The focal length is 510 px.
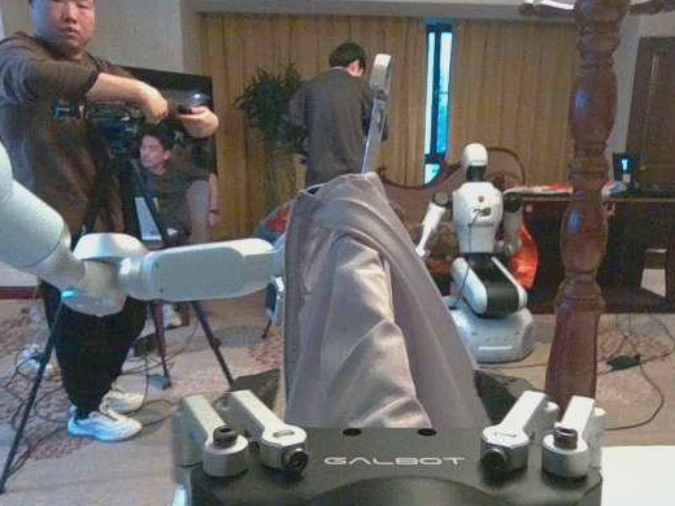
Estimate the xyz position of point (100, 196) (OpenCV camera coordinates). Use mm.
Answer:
(-764, -181, 1662)

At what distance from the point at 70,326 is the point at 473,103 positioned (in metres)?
4.133

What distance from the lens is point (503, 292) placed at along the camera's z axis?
250.2 cm

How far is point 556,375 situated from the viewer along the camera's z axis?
0.986 m

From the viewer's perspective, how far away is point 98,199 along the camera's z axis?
1656mm

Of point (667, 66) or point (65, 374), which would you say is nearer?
point (65, 374)

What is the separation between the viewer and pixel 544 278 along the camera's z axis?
11.037 feet

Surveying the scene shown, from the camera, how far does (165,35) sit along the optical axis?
4.095 meters

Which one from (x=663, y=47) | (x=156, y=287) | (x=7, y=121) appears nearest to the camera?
(x=156, y=287)

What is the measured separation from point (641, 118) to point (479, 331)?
305.6cm

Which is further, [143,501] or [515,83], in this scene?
[515,83]

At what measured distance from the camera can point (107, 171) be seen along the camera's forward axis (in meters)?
1.679

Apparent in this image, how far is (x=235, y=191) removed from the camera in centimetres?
481.7

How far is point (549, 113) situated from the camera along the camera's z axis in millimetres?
4871

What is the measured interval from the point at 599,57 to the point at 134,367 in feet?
8.044

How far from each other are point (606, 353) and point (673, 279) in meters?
1.150

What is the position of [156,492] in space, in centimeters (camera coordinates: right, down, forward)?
(-59.7, 79.2, 166.0)
